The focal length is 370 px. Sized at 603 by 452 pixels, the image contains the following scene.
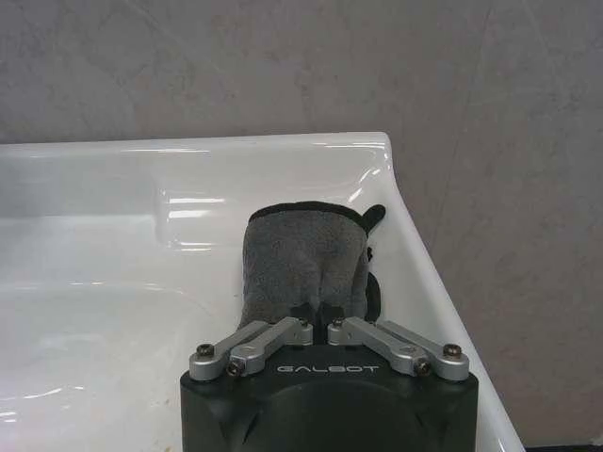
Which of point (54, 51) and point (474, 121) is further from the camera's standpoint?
point (474, 121)

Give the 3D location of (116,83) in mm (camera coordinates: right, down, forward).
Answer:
(-161, -130, 325)

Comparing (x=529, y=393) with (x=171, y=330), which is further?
(x=529, y=393)

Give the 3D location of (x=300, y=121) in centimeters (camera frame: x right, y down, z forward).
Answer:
(0.3, -10.4, 35.6)

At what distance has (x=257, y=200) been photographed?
34.3 cm

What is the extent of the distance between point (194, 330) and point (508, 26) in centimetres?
36.2

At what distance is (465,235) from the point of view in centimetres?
45.2

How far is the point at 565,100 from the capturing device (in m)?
0.36

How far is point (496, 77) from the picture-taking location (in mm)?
342

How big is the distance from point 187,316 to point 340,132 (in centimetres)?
22.4

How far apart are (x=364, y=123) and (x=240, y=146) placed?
0.403ft

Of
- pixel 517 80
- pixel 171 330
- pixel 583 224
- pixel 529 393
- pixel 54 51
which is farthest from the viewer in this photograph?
pixel 529 393

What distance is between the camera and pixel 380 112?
355mm

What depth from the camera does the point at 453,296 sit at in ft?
1.69

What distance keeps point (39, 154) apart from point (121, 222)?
92 mm

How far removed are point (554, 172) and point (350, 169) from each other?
247 millimetres

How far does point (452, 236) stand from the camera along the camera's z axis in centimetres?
45.2

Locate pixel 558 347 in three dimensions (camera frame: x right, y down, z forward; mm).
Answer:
(430, 197, 601)

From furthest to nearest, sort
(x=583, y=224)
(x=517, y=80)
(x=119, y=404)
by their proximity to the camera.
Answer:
1. (x=583, y=224)
2. (x=517, y=80)
3. (x=119, y=404)

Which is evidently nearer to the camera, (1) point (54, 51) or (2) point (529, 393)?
(1) point (54, 51)

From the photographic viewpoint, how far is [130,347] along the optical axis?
0.27 metres

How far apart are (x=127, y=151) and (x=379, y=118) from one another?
24.0 cm

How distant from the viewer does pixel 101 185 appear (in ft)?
1.14
